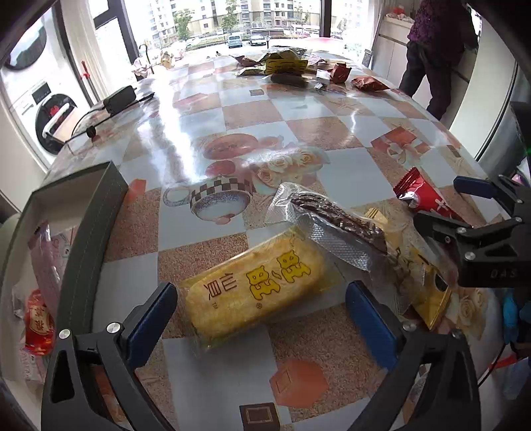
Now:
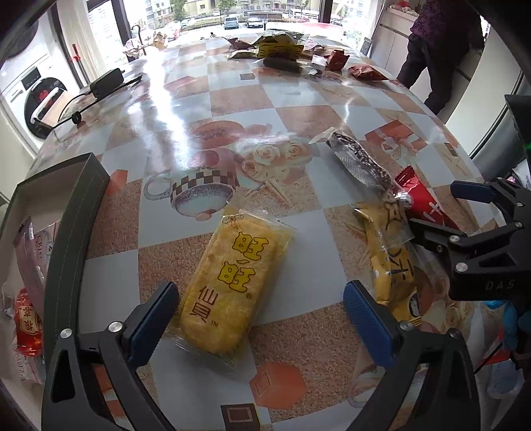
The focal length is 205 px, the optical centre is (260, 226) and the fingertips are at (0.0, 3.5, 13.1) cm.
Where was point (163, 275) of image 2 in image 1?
[183, 275]
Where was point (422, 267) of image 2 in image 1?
[434, 262]
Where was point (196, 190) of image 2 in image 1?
[215, 196]
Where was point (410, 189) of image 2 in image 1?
[416, 188]
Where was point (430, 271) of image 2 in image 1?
[441, 267]
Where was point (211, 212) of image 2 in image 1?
[230, 216]
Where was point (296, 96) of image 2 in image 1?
[304, 109]
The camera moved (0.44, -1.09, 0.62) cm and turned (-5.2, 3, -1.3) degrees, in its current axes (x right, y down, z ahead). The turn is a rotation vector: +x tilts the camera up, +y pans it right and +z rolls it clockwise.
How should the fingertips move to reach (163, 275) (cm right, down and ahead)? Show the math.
In image 1: (183, 275)
Lens distortion: too large to triangulate
Depth ~ 11.5 cm
Right of the camera ~ -6.0 cm
Down from the camera ~ 3.1 cm
Offset = (right, down, depth) - fingertips = (-6.0, 3.1, 11.5) - (0.0, 3.5, 13.1) = (-6.0, -0.4, -1.6) cm
If I closed now, would that point be between the fingertips? no
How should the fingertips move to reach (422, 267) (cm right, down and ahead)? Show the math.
In image 1: (434, 262)
Lens distortion: noticeable, but triangulation still works here
Without the rotation = (434, 262) rotated by (5.2, -3, 1.3) degrees = (414, 246)
Disparity in y = 246 - 267 = -21 px
Pixels from centre = 246 - 226 = 20 px
Depth = (focal length * move down - pixels from centre * move ahead) / disparity = (205 * (-1.09) - 20 * 0.62) / (-21) = (-223.45 - 12.4) / (-21) = -235.85 / (-21) = 11.2 cm
Right of the camera ~ 11.8 cm
Down from the camera ~ 3.0 cm
Offset = (right, down, depth) - fingertips = (11.8, 3.0, 11.2) - (0.0, 3.5, 13.1) = (11.8, -0.5, -1.9) cm
If I closed now, would that point be between the fingertips? no
